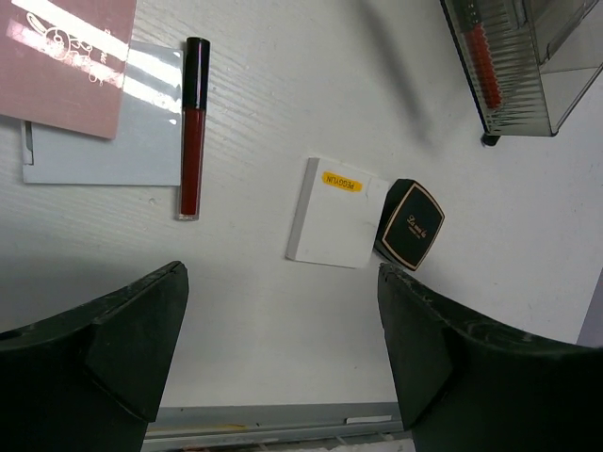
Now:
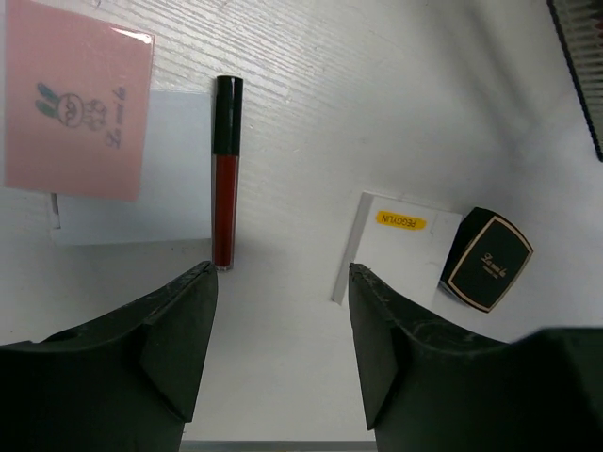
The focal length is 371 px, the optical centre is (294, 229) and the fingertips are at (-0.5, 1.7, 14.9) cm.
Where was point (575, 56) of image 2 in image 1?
[464, 52]
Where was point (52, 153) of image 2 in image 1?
[36, 83]
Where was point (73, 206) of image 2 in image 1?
[47, 143]
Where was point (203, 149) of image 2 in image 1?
[174, 100]
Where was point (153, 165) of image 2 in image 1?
[129, 108]
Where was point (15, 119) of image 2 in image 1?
[2, 43]
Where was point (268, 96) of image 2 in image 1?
[229, 64]
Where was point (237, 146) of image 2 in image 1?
[205, 102]
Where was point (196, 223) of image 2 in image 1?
[166, 170]
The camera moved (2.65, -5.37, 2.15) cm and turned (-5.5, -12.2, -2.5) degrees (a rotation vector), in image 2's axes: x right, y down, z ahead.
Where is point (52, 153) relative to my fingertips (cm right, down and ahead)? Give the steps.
Same point in image 1: (36, 83)
Lens distortion: small
With the camera's turn undone = (36, 83) rotated by (5.5, 12.2, 2.5) degrees = (138, 51)
Shift in y = 51 - 153 = -102 px
Pixels from centre = 51 - 229 = -178 px
Depth = (focal length * move down - pixels from centre * move ahead) / shift = (371 * (-5.37) - (-178) * 2.15) / (-102) = (-1992.27 - (-382.7)) / (-102) = -1609.57 / (-102) = 15.8 cm
Right of the camera: about -10.5 cm
Down from the camera: about -3.3 cm
From the fingertips = (right, down, depth) - fingertips = (-10.5, -3.3, 15.8) - (-0.5, 1.7, 14.9) = (-10.0, -5.0, 0.9) cm
Between the fingers? no
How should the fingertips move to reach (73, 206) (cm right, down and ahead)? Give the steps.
Same point in image 1: (47, 143)
Lens distortion: small
With the camera's turn undone = (47, 143) rotated by (5.5, 12.2, 2.5) degrees = (148, 108)
Shift in y = 108 - 206 = -98 px
Pixels from centre = 108 - 229 = -121 px
Depth = (focal length * move down - pixels from centre * move ahead) / shift = (371 * (-5.37) - (-121) * 2.15) / (-98) = (-1992.27 - (-260.15)) / (-98) = -1732.12 / (-98) = 17.7 cm
Right of the camera: about -10.7 cm
Down from the camera: about -1.1 cm
From the fingertips = (right, down, depth) - fingertips = (-10.7, -1.1, 17.7) - (-0.5, 1.7, 14.9) = (-10.2, -2.8, 2.8) cm
Between the fingers? no
